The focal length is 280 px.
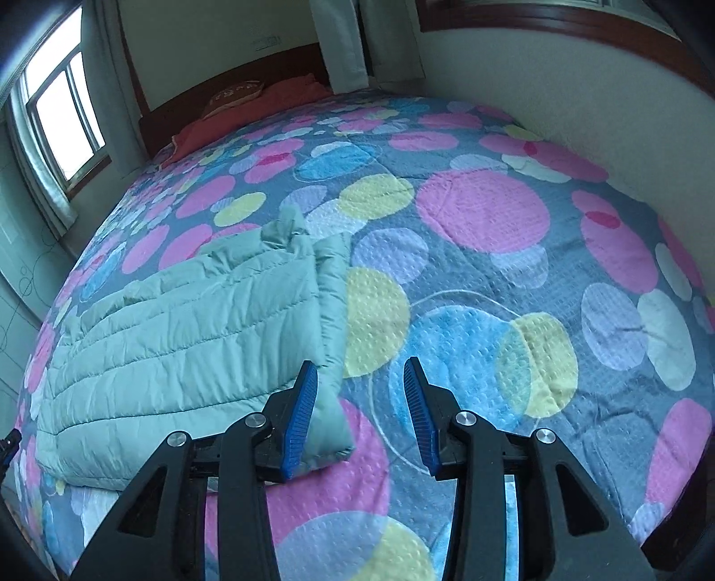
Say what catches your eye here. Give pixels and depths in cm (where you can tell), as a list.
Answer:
- red pillow (250, 116): 106.4 cm
- bright window (62, 121)

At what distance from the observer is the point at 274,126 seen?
82.7 cm

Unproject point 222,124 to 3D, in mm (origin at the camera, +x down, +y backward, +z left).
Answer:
(-896, -1054, 711)

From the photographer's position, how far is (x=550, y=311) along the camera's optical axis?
19.2 cm

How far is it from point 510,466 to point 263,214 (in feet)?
1.349

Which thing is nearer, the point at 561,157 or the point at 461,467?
the point at 461,467

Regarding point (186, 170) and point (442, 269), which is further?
point (186, 170)

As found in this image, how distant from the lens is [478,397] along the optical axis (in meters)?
0.167

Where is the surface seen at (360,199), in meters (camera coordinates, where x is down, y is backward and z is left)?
(-0.131, -0.340, 0.002)

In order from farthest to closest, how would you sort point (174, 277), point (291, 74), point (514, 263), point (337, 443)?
point (291, 74) > point (174, 277) > point (514, 263) > point (337, 443)

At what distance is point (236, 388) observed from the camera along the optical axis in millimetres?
162

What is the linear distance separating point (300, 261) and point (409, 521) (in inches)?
8.16

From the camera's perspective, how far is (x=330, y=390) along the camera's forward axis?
0.490 feet

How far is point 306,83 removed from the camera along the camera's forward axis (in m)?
1.176

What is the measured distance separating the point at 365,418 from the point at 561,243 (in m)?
0.257

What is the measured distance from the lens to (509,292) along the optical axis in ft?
0.702

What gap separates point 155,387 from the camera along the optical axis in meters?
0.159

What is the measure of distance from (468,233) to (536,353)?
0.141m
